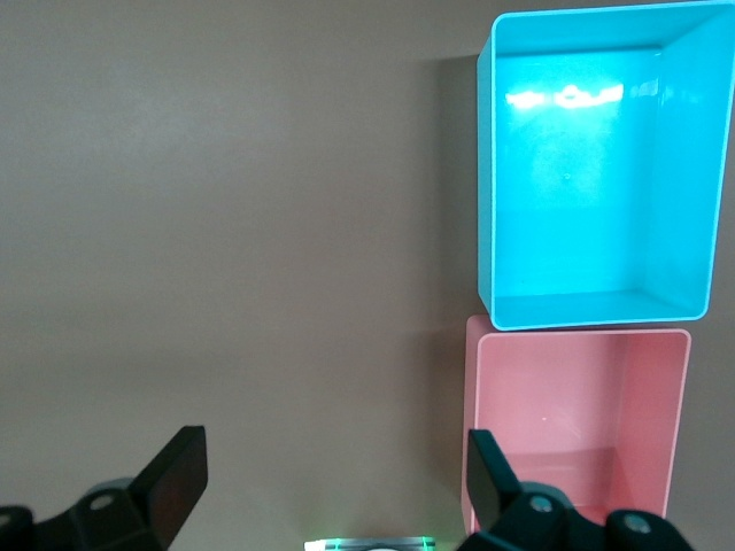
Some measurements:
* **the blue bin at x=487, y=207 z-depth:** 17.9 inches
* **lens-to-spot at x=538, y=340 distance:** 21.9 inches
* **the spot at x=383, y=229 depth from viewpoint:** 20.2 inches
